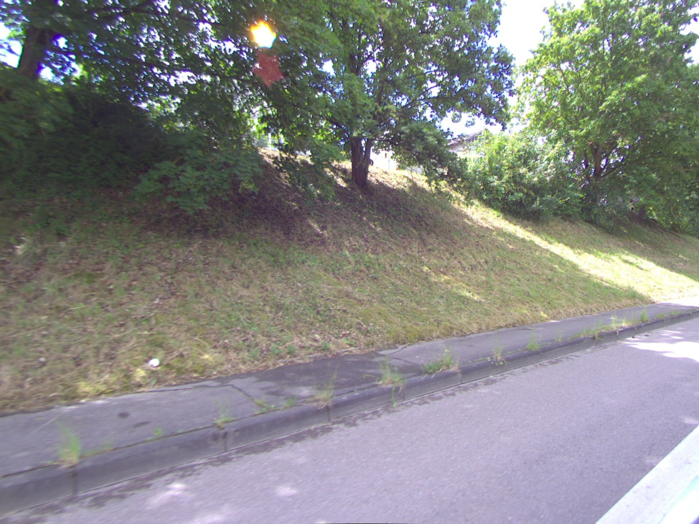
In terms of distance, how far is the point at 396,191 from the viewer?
53.8 feet

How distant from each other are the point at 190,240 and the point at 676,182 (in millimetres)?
34315

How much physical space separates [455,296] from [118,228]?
6676mm

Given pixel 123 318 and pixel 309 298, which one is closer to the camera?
pixel 123 318

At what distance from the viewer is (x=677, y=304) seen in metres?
13.0

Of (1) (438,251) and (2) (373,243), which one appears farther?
(1) (438,251)

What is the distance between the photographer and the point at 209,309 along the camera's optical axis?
6147 millimetres

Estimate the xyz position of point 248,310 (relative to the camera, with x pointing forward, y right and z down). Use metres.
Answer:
(6.49, -1.49, 0.69)

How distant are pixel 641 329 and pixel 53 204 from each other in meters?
11.8

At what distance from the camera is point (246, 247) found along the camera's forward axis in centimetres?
853

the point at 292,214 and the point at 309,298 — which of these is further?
the point at 292,214

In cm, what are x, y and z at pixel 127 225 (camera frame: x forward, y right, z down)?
(791, -396, -63)

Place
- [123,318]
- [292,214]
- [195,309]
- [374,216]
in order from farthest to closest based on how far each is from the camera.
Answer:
[374,216] > [292,214] > [195,309] > [123,318]

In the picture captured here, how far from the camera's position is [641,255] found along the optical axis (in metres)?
21.0

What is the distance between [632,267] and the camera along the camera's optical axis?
18049mm

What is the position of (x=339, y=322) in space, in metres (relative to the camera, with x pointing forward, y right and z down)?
(6.83, -0.15, 0.91)

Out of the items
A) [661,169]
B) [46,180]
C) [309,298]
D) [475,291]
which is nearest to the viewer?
[309,298]

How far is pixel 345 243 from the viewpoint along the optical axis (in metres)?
10.9

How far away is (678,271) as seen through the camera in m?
20.2

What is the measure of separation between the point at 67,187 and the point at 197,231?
8.16 feet

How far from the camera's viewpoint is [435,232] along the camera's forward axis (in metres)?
13.8

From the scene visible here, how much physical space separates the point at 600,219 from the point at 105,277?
2496cm

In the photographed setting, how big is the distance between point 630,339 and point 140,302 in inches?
340
